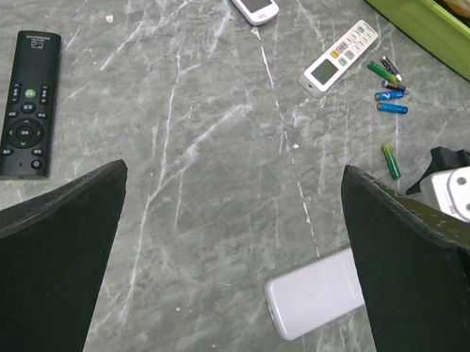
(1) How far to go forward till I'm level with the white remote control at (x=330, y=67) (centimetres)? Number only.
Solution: 27.6
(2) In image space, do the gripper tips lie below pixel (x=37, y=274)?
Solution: no
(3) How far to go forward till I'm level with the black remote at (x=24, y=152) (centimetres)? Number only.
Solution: 10.7
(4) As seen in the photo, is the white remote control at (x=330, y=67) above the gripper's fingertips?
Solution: yes
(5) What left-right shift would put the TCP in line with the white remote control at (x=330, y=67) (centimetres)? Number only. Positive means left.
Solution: -10.5
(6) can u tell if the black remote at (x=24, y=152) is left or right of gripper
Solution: left
